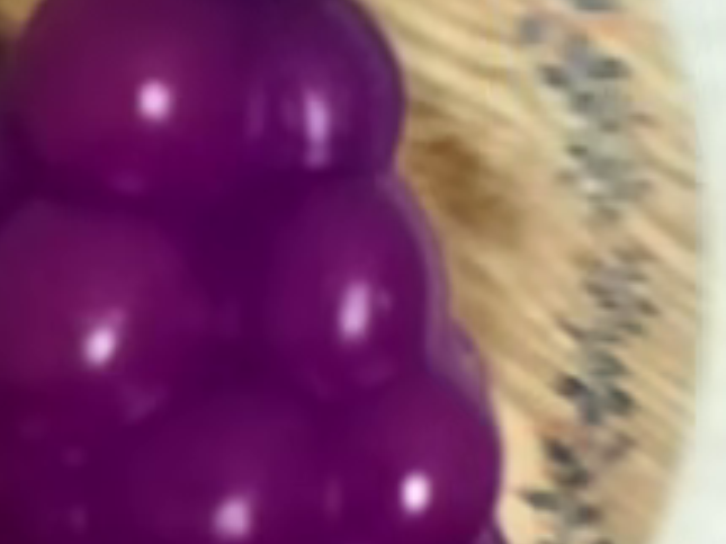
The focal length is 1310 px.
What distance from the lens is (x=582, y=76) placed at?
10.57 inches

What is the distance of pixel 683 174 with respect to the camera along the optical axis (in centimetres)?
27.9

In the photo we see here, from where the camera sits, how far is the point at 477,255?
274 mm

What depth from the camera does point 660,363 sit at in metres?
0.288

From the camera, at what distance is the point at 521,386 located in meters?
0.283

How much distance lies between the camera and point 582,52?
267mm

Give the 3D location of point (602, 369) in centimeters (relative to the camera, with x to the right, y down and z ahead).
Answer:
(5.3, 2.1, 28.6)

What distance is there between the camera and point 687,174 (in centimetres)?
27.9

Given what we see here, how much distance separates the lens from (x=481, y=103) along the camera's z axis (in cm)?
26.6

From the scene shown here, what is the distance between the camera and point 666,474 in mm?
294
